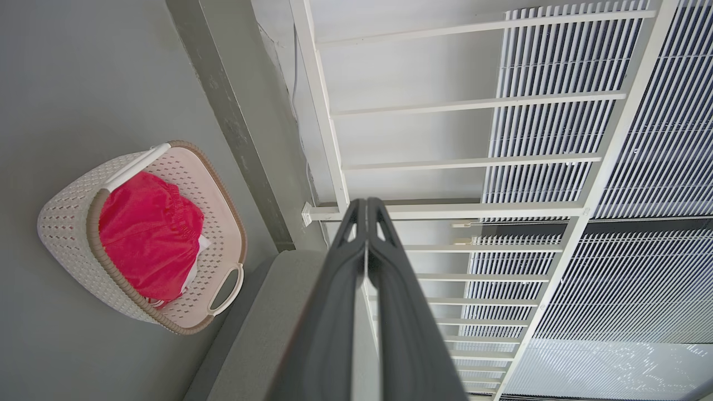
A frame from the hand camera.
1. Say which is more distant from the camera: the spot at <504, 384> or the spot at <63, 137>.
the spot at <504, 384>
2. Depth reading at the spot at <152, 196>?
43.9 cm
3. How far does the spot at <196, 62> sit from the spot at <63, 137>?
33.4 cm
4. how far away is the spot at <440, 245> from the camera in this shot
114.6 cm
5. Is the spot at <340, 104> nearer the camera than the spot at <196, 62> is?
nope
